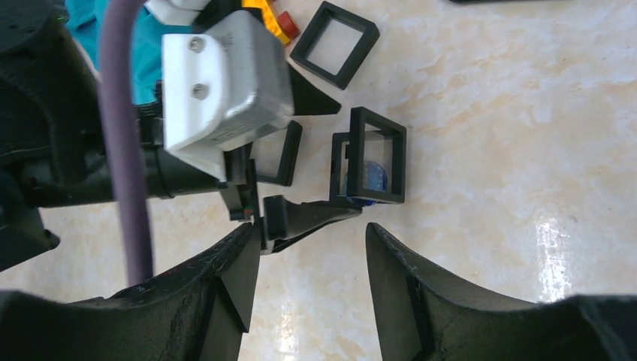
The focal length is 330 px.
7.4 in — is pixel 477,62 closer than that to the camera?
No.
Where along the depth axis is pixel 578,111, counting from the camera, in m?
About 0.254 m.
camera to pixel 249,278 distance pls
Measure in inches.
About 4.9 in.
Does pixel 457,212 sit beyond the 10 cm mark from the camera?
Yes.
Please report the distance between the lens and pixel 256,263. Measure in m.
About 0.138 m.
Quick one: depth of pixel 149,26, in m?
About 0.387 m.
